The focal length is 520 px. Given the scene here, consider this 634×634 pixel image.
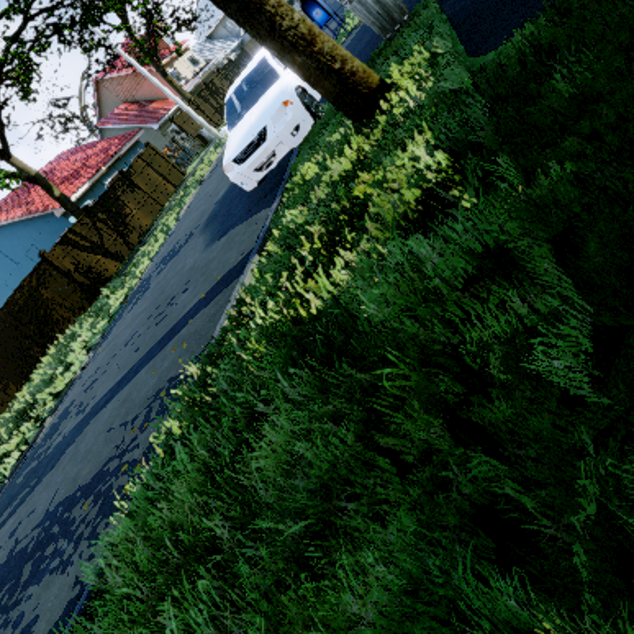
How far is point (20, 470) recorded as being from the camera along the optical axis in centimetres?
922

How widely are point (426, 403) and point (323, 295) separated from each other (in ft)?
4.13

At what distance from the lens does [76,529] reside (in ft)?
16.2

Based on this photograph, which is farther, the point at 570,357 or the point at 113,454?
the point at 113,454

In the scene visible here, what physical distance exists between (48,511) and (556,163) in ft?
20.2

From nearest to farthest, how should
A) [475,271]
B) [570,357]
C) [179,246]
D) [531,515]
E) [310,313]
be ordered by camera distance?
[531,515]
[570,357]
[475,271]
[310,313]
[179,246]

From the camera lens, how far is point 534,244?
216 centimetres

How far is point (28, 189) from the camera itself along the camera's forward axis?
28173mm

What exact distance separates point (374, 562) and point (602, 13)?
340 cm

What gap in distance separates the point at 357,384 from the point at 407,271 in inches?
24.4

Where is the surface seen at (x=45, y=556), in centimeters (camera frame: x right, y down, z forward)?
(-262, 224, 515)

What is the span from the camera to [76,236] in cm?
1892

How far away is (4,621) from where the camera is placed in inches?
192

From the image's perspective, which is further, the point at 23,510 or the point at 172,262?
the point at 172,262

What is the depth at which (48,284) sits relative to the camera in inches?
700

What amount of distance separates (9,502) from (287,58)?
7793 millimetres

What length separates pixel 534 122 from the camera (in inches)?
118

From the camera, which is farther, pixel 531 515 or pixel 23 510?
pixel 23 510

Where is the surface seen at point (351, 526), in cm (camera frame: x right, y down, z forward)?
(11, 77, 217)

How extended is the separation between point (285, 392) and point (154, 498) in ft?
5.29

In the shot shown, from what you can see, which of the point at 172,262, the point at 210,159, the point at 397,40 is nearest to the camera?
the point at 397,40

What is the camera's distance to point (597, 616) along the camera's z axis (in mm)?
1387

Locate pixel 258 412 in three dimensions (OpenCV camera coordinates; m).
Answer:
(-0.38, 0.56, 3.32)
